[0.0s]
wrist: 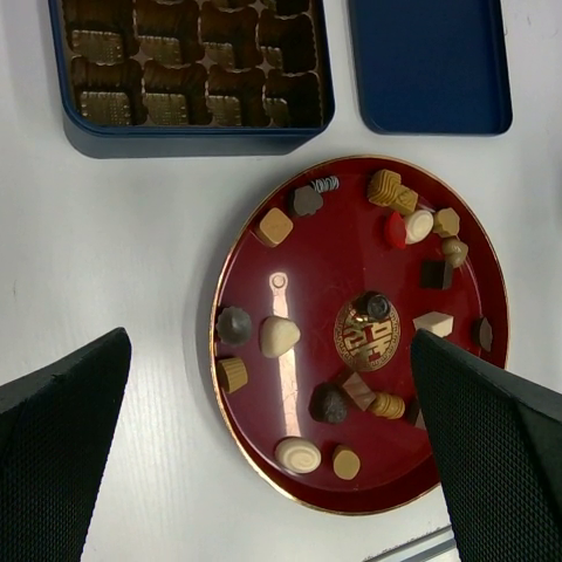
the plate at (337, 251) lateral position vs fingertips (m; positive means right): 0.055
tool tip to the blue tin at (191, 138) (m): 0.197
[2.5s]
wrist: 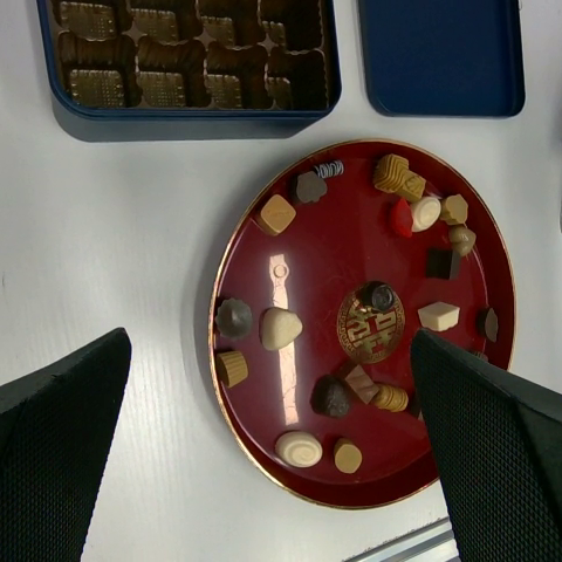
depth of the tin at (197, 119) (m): 0.282
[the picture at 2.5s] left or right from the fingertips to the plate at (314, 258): right
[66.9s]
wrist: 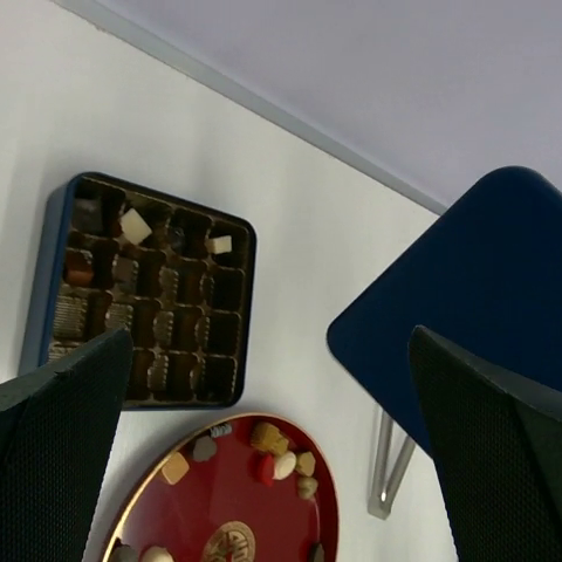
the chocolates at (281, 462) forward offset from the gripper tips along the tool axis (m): 0.095
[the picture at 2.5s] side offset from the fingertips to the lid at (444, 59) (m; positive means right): 0.160
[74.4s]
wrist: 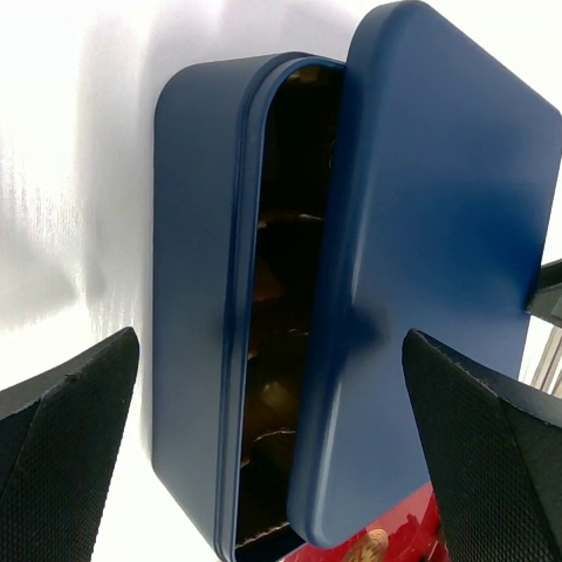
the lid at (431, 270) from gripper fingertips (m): 0.065
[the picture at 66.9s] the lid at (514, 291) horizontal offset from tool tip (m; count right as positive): 0.134
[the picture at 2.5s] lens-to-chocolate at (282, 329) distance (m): 0.345
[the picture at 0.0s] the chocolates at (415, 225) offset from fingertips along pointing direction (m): 0.225
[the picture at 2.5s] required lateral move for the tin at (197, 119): left
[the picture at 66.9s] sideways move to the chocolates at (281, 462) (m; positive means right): 0.006
